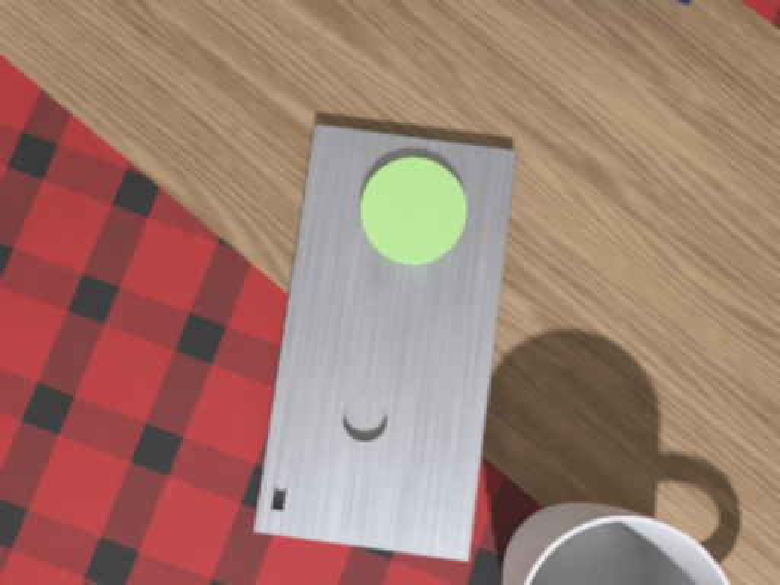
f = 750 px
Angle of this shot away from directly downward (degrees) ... 7 degrees
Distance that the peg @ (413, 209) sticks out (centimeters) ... 0.8 centimetres
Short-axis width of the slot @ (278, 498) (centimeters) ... 0.5 centimetres
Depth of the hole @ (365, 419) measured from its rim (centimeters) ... 0.5 centimetres
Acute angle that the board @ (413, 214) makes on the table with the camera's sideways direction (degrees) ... 82 degrees
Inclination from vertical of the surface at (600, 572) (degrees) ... 90 degrees
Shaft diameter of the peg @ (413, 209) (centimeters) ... 4.8 centimetres
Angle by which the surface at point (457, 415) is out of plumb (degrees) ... 90 degrees
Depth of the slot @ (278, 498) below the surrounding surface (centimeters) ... 0.9 centimetres
